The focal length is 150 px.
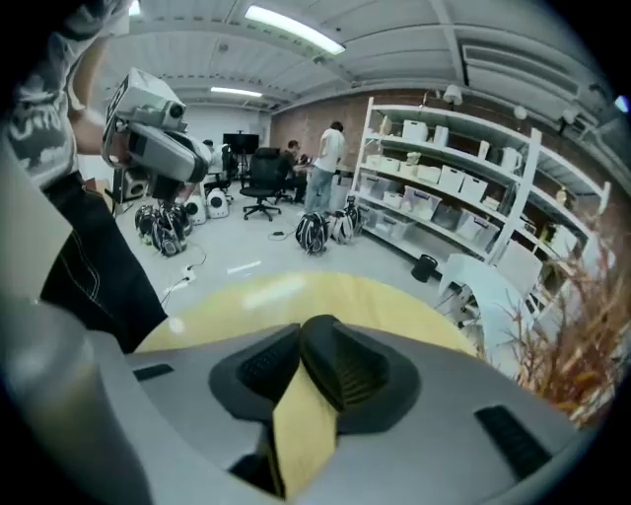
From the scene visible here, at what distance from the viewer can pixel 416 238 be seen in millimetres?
1940

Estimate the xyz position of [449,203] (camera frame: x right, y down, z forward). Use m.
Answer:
(1.742, -0.586, 1.503)

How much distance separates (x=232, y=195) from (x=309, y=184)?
6.078 feet

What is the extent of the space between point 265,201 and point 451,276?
9.558ft

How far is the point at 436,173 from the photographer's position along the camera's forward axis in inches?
47.32

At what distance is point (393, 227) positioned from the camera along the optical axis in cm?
171.1

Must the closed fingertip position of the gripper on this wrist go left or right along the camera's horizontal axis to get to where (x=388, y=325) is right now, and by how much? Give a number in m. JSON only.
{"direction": "right", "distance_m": 0.136}

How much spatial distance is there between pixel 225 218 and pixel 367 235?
2.189 metres

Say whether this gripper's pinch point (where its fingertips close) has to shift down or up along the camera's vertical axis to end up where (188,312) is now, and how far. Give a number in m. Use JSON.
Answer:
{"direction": "down", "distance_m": 0.052}

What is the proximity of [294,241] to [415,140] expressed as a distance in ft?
6.020

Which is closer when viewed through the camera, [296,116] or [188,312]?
[188,312]

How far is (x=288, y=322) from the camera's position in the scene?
0.717 feet

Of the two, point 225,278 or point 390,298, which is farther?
point 225,278

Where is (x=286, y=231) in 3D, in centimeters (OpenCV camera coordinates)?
(-38.4, -23.5, 197.2)

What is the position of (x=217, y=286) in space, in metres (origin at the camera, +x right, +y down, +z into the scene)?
(-0.789, 0.306, 1.061)

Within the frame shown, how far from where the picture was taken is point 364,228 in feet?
6.890

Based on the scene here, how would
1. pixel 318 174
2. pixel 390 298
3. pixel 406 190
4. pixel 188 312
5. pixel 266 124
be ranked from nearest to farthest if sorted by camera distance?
1. pixel 188 312
2. pixel 390 298
3. pixel 406 190
4. pixel 318 174
5. pixel 266 124

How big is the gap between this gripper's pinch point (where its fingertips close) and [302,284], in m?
0.187

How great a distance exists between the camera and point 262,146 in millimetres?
4487

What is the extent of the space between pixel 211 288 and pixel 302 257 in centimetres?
89.2

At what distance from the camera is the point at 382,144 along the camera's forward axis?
5.775 feet

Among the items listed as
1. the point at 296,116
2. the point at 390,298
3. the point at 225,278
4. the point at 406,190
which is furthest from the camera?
the point at 296,116

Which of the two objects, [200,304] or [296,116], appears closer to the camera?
[200,304]

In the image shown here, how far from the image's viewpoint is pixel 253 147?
416.7cm

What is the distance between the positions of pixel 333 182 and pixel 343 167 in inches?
13.16

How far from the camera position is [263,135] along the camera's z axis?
4277 mm

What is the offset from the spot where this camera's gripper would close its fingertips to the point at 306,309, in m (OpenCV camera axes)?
(-0.008, 0.051, 0.138)
